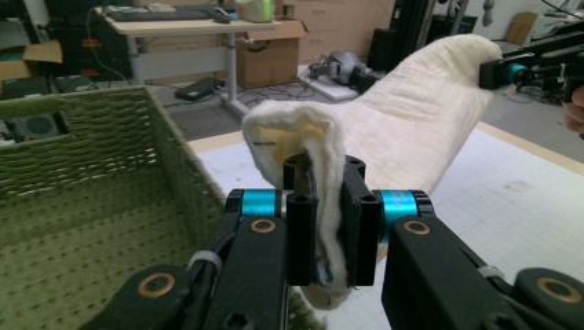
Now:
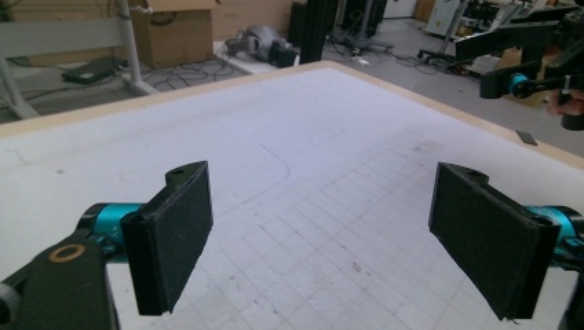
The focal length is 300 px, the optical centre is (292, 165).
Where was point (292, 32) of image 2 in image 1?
[372, 57]
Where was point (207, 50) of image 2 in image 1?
[292, 73]
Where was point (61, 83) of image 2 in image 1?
[173, 99]
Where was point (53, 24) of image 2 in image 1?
[177, 53]
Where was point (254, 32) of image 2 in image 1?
[336, 58]
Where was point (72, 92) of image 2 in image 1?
[181, 107]
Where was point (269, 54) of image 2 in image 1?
[349, 78]
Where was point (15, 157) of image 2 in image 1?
[208, 167]
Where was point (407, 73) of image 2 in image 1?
[493, 101]
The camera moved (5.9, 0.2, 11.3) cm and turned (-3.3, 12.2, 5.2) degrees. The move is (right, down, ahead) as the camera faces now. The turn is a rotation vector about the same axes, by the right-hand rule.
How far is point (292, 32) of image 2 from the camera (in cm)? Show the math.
Match in image 1: (372, 57)
Lens distortion: small
Corrected for the turn = (372, 57) rotated by (3.3, -12.2, -5.2) degrees = (297, 37)
Shift in x = 297 - 292 = 5 px, too small to triangulate
Depth ≈ 305.3 cm
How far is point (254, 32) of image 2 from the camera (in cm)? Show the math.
Match in image 1: (336, 58)
Lens distortion: small
Corrected for the turn = (336, 58) rotated by (3.3, -12.2, -5.2) degrees = (261, 38)
Shift in x = 261 - 254 = 7 px, too small to triangulate
Depth ≈ 248.6 cm
